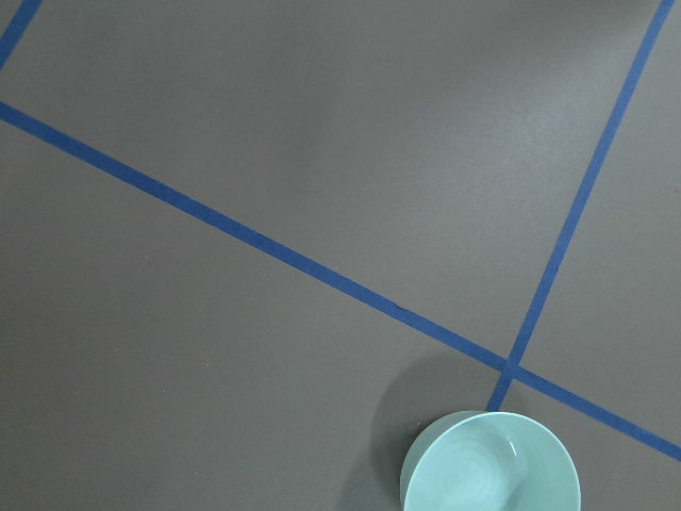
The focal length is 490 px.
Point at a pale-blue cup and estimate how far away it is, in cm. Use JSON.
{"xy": [474, 460], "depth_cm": 34.7}
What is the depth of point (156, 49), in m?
0.33
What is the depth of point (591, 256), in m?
0.37
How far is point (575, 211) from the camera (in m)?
0.37
